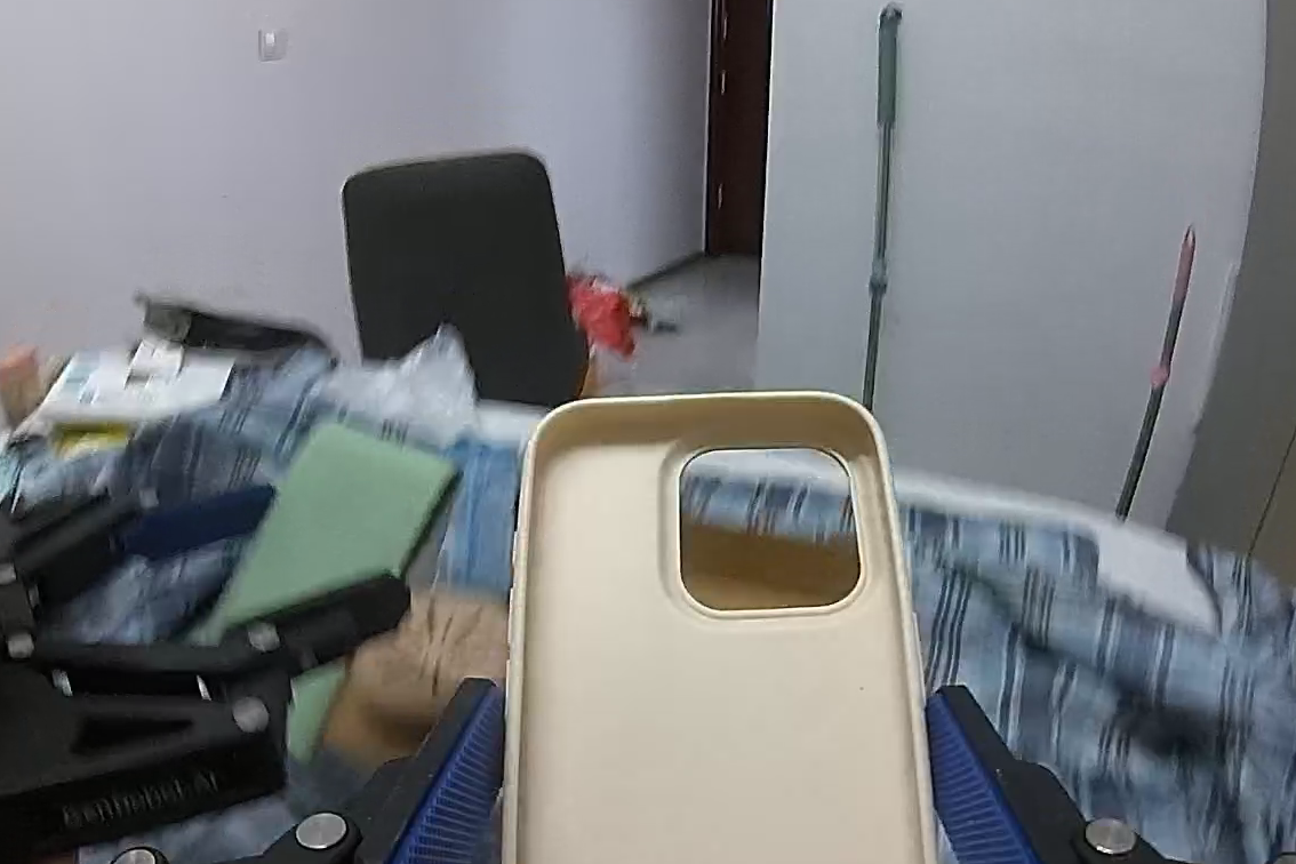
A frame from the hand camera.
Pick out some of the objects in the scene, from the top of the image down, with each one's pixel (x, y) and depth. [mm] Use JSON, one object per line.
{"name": "black chair", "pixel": [471, 245], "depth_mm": 1001}
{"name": "red plastic bag", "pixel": [606, 314], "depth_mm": 2442}
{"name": "clear plastic bag", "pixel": [430, 392], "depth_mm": 480}

